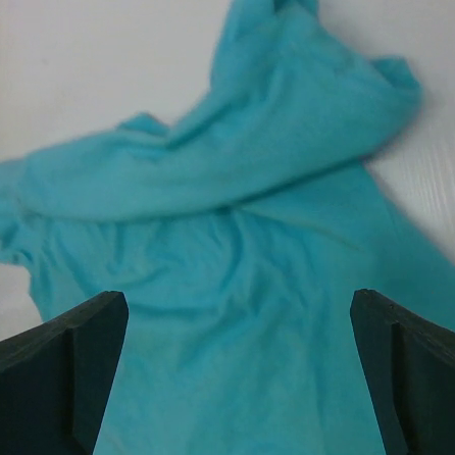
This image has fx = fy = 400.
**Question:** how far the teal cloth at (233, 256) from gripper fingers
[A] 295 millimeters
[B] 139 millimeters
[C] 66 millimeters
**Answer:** B

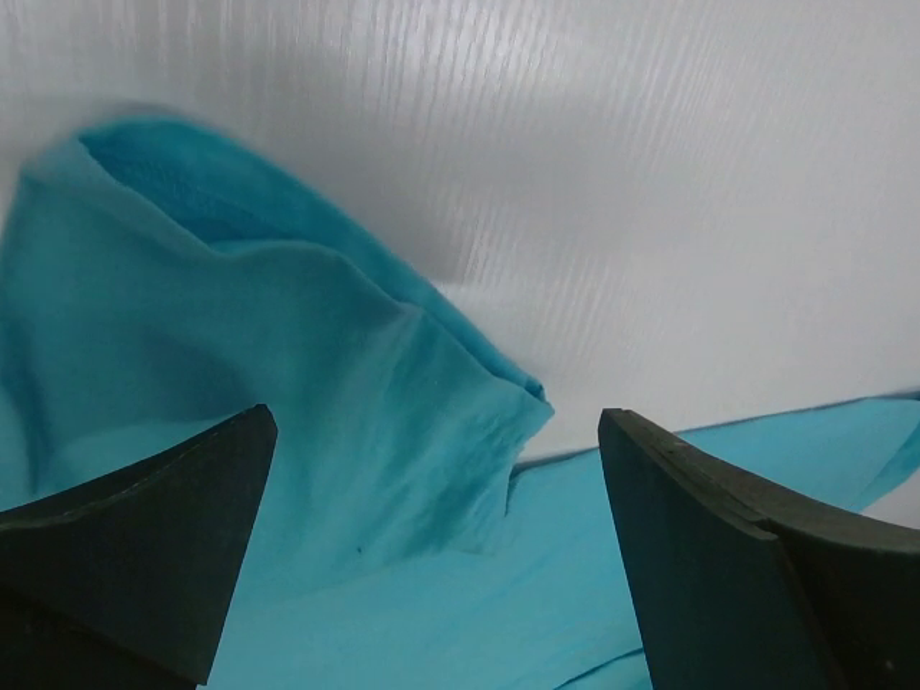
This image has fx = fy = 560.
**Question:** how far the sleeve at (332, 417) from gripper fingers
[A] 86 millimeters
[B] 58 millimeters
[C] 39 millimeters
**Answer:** C

